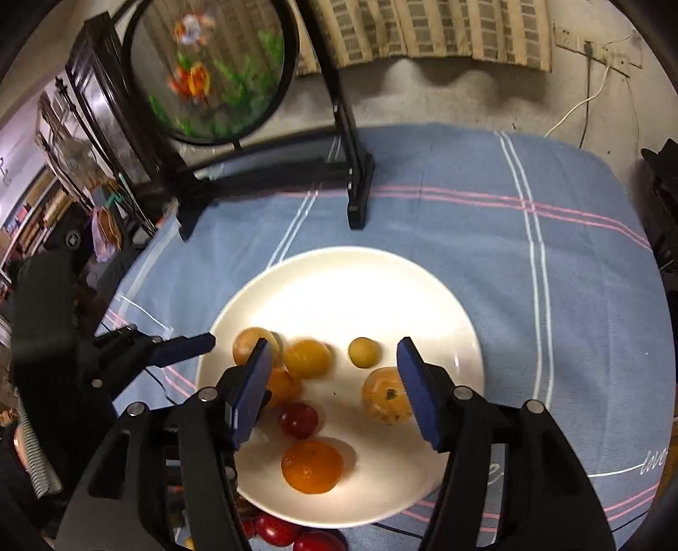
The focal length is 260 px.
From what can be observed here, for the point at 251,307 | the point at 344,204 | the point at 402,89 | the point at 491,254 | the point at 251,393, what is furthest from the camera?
the point at 402,89

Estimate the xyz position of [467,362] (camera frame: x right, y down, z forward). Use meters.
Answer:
(0.100, 0.065, 0.173)

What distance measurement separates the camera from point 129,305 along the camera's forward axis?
36.5 centimetres

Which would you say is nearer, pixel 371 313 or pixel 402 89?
pixel 371 313

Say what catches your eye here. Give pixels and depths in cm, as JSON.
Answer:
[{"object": "mandarin", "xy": [312, 466], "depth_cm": 14.2}, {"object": "plate", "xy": [360, 280], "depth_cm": 25.3}, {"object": "red fruit", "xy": [299, 421], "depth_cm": 17.8}]

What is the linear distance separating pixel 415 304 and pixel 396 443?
0.392ft

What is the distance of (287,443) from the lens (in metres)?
0.190

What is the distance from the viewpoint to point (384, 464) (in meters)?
0.162

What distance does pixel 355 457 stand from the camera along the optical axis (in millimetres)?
172

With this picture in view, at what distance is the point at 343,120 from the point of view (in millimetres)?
265

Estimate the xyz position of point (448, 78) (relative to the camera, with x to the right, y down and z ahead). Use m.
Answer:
(0.371, -0.653, 0.612)

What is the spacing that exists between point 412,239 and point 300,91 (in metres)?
0.885

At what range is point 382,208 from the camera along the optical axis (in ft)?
1.062

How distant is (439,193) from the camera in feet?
0.981

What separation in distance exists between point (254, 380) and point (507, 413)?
0.088 m

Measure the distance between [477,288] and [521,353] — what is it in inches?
2.93

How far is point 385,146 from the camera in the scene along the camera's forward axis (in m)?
0.401
